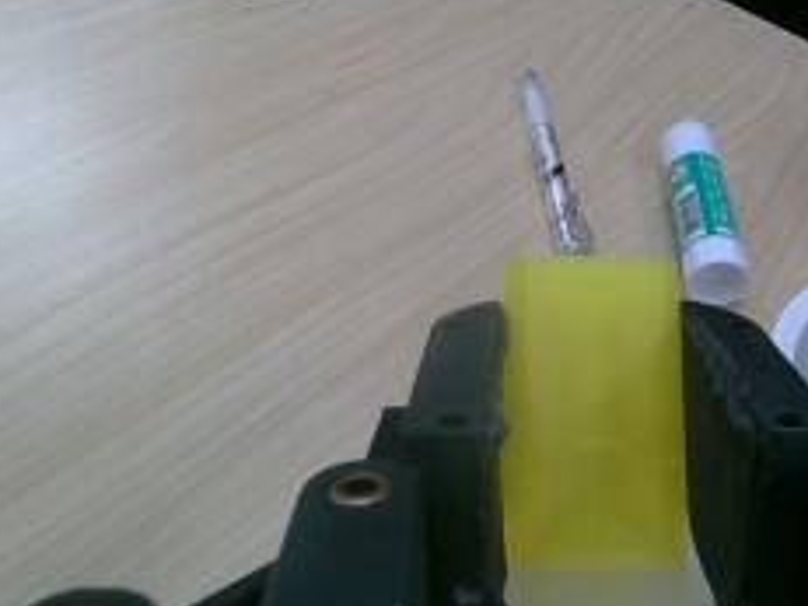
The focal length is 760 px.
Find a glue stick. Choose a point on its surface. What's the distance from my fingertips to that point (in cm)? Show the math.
Where the fingertips would meet: pixel (582, 369), depth ≈ 11.4 cm
Glue stick: pixel (711, 250), depth ≈ 29.6 cm
Ahead = object depth - fingertip depth = 29.6 - 11.4 = 18.2 cm
Right of the fingertips ≈ 6.6 cm
Down from the fingertips ≈ -3.4 cm
Straight-line distance = sqrt(ahead^2 + right^2 + down^2) = sqrt(18.2^2 + 6.6^2 + (-3.4)^2) = 19.7 cm
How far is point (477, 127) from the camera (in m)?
0.358
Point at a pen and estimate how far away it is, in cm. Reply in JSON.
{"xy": [571, 229], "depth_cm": 30.8}
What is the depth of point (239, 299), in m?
0.260
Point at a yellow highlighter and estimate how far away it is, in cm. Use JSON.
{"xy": [596, 397], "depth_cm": 9.7}
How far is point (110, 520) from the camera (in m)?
0.200
